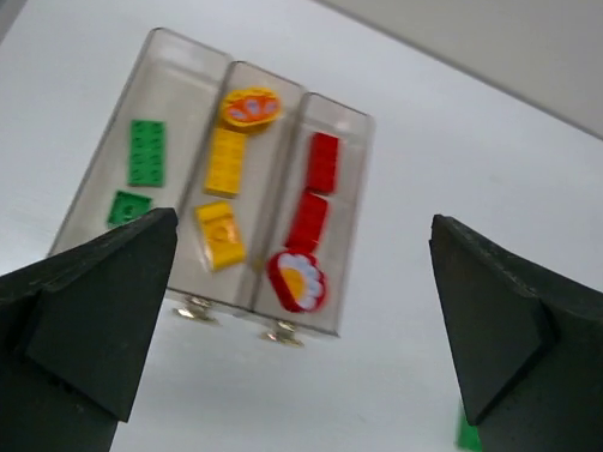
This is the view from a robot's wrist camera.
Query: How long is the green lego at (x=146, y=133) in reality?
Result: 0.061 m
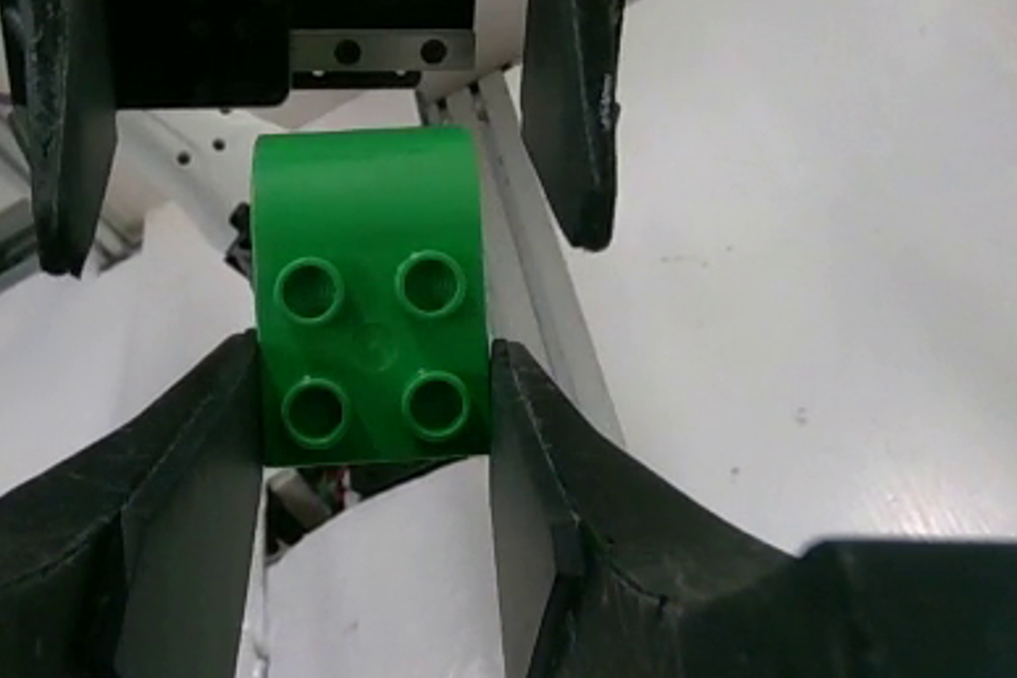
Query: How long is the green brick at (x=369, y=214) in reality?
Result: 0.046 m
